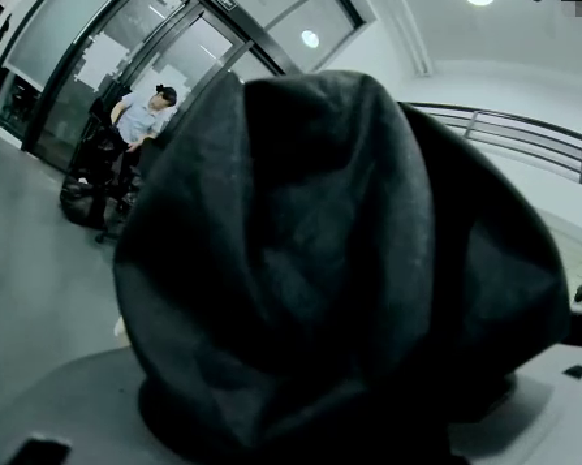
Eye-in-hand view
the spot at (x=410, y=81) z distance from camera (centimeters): 285.5
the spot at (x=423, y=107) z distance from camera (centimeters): 230.6
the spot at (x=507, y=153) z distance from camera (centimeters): 128.5
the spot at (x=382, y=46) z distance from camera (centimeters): 232.4
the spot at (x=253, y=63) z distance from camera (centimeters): 208.0
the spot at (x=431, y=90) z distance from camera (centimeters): 240.9
